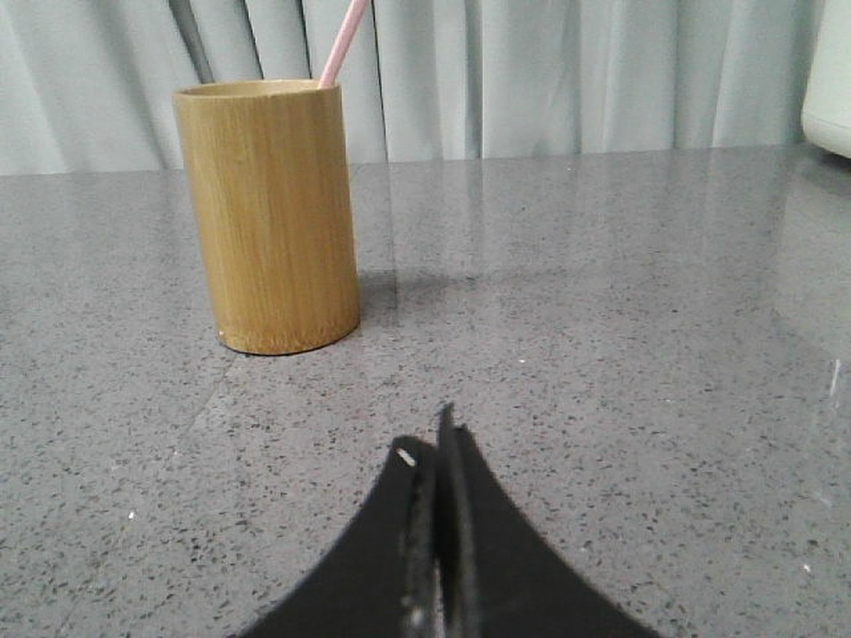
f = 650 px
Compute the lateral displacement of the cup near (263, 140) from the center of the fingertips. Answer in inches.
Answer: The horizontal offset in the image from the tool tip to the cup near (263, 140) is 3.0 in to the left.
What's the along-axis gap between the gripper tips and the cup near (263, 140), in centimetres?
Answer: Measured along the approach axis, the fingertips are short of the cup near (263, 140) by 20.7 cm.
